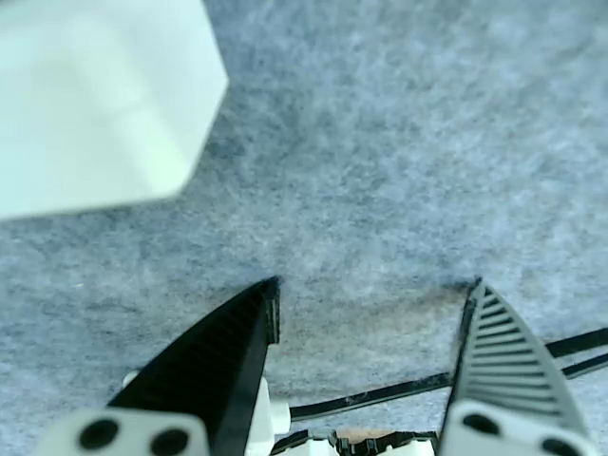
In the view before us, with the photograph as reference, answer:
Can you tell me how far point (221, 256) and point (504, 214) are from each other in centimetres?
6.9

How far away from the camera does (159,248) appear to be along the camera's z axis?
103 millimetres

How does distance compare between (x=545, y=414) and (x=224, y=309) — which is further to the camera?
(x=224, y=309)

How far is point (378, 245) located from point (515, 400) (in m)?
0.044

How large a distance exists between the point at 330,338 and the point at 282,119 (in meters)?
0.085

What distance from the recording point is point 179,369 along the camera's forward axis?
0.300 feet

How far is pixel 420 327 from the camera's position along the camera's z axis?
0.138 meters

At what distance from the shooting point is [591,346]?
148 mm

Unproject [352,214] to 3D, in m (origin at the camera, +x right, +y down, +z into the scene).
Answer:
(0.011, -0.003, 0.098)

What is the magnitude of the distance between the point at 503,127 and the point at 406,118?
0.020 metres

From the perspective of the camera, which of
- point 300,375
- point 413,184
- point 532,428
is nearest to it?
point 532,428

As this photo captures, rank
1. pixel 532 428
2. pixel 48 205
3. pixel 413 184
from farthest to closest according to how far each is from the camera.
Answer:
pixel 413 184
pixel 532 428
pixel 48 205

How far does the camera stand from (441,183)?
93mm

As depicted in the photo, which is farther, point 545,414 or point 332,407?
point 332,407

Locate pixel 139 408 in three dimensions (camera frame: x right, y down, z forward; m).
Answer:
(-0.031, 0.034, 0.081)

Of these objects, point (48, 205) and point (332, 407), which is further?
point (332, 407)

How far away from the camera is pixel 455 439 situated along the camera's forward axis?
0.069 meters

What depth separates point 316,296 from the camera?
123 mm

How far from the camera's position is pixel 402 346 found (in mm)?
147

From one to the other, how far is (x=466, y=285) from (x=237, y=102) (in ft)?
0.273

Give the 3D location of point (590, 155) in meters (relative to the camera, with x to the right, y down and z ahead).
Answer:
(0.059, -0.015, 0.089)

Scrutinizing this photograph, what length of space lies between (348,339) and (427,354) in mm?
32

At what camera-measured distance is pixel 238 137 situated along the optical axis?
81 millimetres
